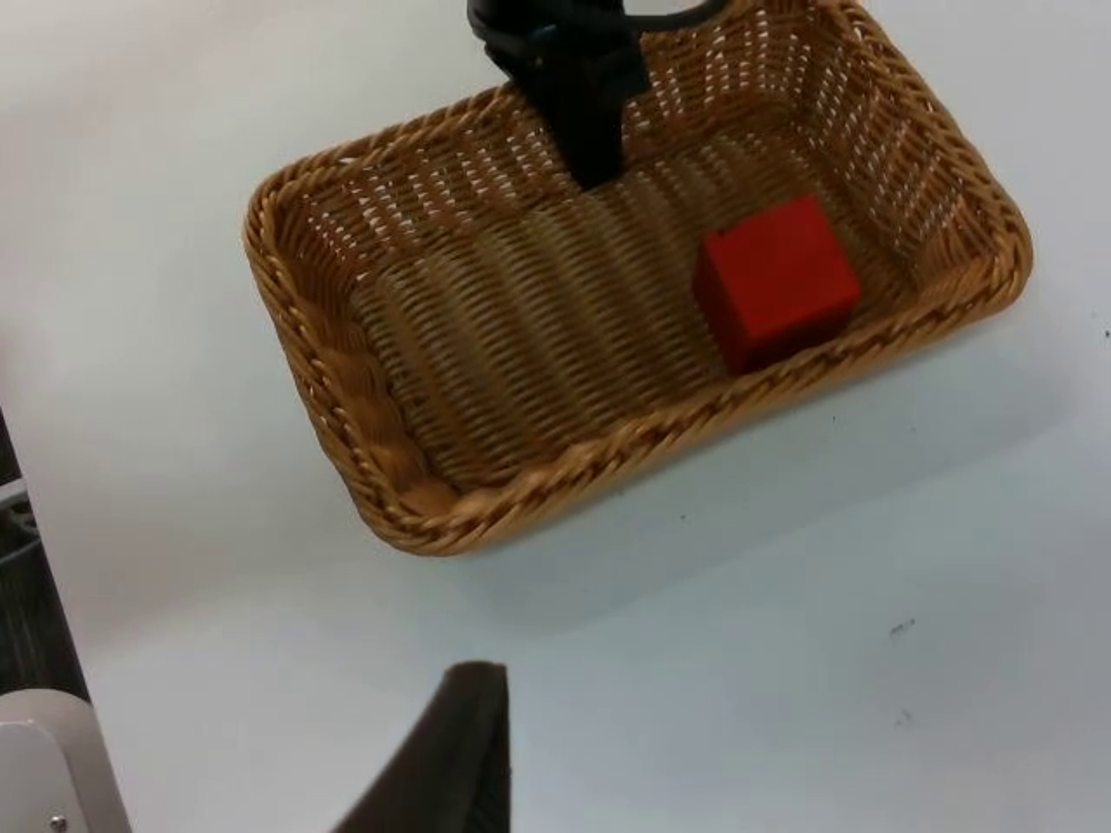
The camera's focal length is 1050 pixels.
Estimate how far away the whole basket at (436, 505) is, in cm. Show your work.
Physical size: about 30.0 cm
Edge pixels: (301, 395), (940, 104)
Size in pixels = sqrt((940 - 301)^2 + (395 - 104)^2) = 702 px
Depth = focal length * physical size / size in pixels = 1050 * 30.0 / 702 = 44.9 cm
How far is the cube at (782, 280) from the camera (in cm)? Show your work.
Physical size: about 6.4 cm
Edge pixels: (704, 316), (843, 253)
Size in pixels = sqrt((843 - 704)^2 + (316 - 253)^2) = 153 px
Depth = focal length * physical size / size in pixels = 1050 * 6.4 / 153 = 43.9 cm
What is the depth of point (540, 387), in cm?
47.2
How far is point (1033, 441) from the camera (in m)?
0.468
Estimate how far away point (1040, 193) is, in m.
0.520
